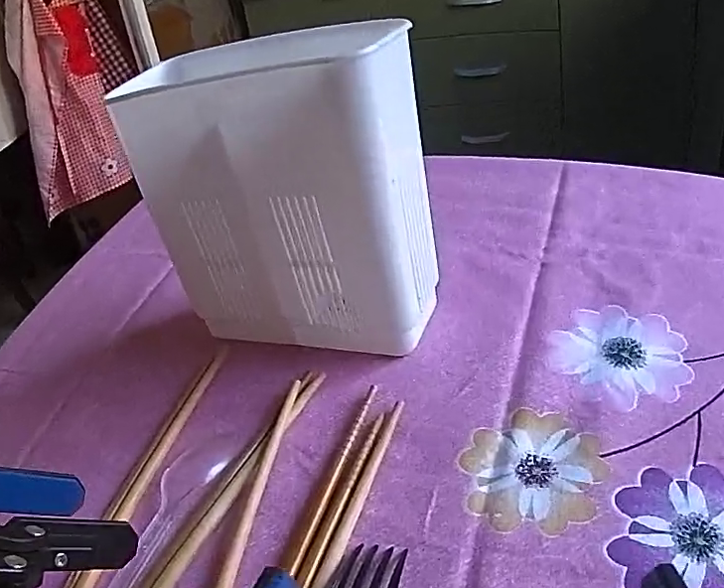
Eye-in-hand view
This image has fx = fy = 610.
Which of the white slotted utensil holder at (286,212) and the apron at (48,23) is at the greater distance from the camera? Return JSON.
Answer: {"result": "apron"}
Seen from the camera, which is farther off, point (350,444) or point (12,277)? Return JSON.
Answer: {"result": "point (12,277)"}
How far does point (489,9) lie from the point of view of this shot? [cm] Return JSON.
Answer: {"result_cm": 157.2}
Which is further into the scene, point (150,544) or point (465,105)? Return JSON.
Answer: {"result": "point (465,105)"}
Which object, point (244,221) or point (707,586), has more distance to the camera? Return JSON.
Answer: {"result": "point (244,221)"}
